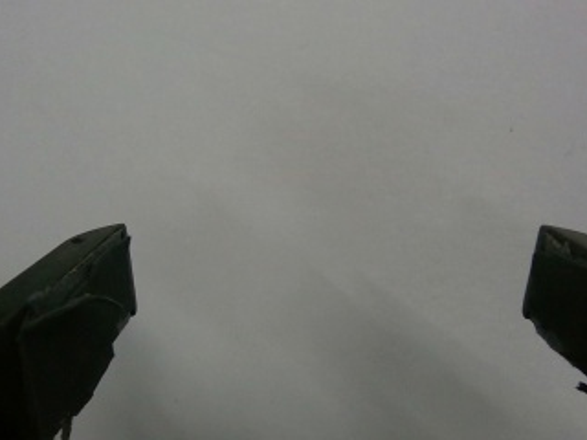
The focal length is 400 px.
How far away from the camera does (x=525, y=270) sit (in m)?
0.146

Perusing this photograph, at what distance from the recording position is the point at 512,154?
0.537 ft

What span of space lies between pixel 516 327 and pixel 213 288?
4.27 inches

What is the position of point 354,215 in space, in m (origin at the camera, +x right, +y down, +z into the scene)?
(0.024, -0.002, 0.157)

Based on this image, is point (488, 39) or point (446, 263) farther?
point (488, 39)

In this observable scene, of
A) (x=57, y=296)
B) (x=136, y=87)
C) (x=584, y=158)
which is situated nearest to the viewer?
(x=57, y=296)

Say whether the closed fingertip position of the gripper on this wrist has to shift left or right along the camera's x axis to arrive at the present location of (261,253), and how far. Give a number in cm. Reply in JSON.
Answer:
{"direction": "left", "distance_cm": 2.0}

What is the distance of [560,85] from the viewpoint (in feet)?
0.578

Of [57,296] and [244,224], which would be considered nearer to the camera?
[57,296]

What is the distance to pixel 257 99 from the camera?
18.1 cm

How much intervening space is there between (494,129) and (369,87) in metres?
0.056

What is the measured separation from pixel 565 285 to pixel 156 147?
0.155 metres

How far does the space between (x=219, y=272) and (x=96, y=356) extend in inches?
3.04

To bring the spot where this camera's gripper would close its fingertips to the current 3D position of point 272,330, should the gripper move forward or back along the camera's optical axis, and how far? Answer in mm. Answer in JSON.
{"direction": "forward", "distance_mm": 29}

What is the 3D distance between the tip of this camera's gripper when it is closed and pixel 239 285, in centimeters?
4.9

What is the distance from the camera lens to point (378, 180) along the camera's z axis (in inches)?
6.39

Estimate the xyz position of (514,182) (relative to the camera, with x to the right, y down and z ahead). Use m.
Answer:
(0.088, -0.015, 0.159)

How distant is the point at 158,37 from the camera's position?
0.658 feet

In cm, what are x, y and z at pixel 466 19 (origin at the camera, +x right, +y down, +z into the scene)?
(8.5, -9.9, 19.5)

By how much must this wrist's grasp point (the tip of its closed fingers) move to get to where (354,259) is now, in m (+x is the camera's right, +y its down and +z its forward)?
(0.015, 0.008, 0.038)

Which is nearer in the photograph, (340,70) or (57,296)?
(57,296)

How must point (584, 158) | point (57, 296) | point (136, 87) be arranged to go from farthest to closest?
point (136, 87) → point (584, 158) → point (57, 296)

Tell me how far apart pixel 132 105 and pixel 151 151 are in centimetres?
2.8

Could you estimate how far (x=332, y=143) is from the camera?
0.558 feet

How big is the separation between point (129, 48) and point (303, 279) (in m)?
0.147

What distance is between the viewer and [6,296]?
0.061m

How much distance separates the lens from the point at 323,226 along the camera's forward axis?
156mm
